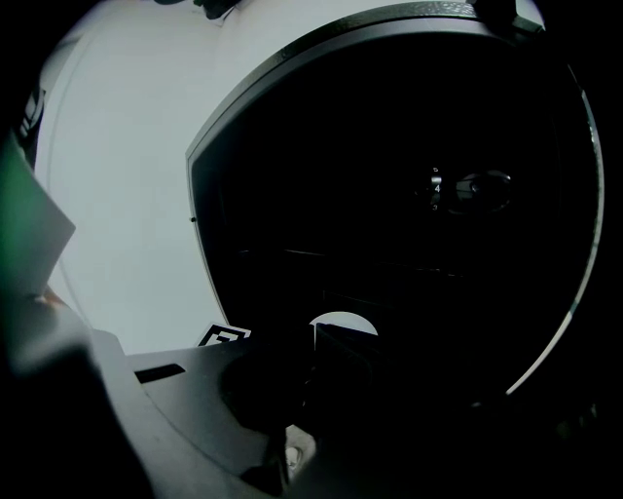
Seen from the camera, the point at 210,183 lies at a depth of eighteen centimetres.
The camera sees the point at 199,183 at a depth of seventeen centimetres.
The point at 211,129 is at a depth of eleven centimetres.
